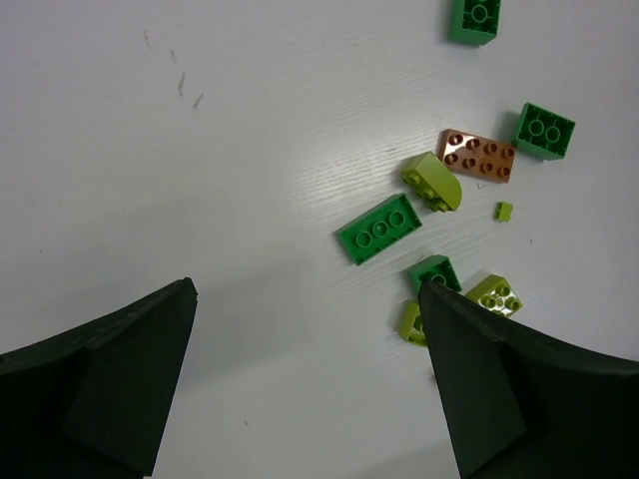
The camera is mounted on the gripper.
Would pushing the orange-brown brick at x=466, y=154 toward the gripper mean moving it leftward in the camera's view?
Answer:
yes
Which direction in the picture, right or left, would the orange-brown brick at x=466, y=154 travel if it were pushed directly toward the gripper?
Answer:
left
